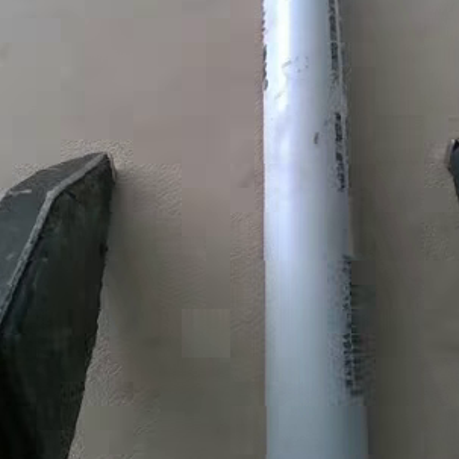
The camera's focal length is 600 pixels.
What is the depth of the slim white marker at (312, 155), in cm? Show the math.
True span: about 1.3 cm
Edge pixels: (265, 157), (348, 155)
Span in the image = sqrt((348 - 265)^2 + (157 - 155)^2) = 83 px
Distance from the camera = focal length * true span / span in the image = 600 * 1.3 / 83 = 9.4 cm
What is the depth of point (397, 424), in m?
0.090
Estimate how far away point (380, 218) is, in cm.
10.2
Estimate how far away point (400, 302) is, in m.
0.096
